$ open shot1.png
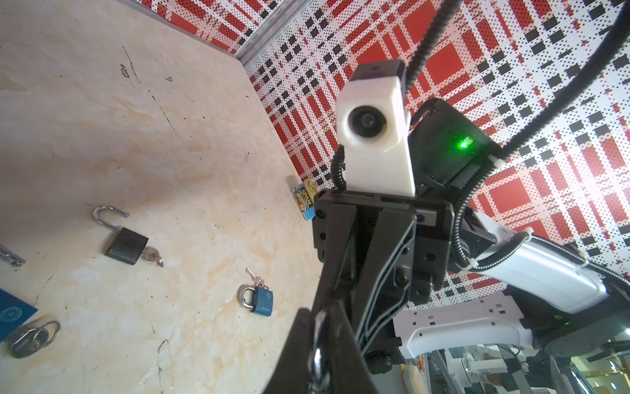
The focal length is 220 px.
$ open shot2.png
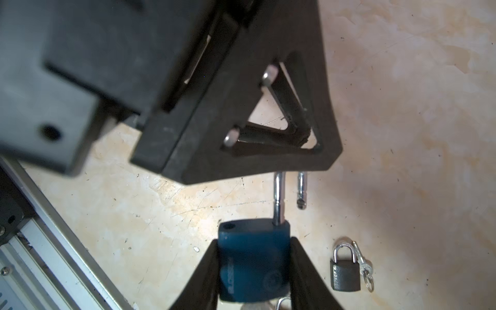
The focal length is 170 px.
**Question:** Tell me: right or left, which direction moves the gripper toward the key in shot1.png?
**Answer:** left

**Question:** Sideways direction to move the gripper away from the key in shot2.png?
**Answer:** left

